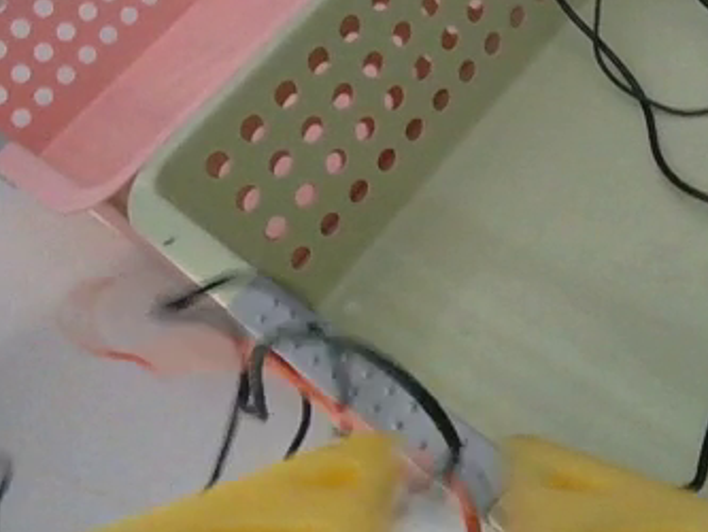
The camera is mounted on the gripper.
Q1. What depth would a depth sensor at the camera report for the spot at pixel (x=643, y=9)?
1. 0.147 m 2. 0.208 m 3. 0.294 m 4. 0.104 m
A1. 3

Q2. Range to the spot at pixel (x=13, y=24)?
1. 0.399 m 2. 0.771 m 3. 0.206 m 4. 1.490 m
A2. 1

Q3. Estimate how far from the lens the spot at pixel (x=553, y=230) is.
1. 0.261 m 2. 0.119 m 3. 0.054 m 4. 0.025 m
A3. 1

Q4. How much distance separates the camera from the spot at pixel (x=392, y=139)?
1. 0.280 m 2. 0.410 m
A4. 1

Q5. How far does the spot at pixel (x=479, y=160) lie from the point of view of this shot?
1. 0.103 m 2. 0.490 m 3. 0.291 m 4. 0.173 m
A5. 3

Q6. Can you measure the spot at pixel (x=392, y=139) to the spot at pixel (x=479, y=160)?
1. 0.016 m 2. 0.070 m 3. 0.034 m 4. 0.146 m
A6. 3

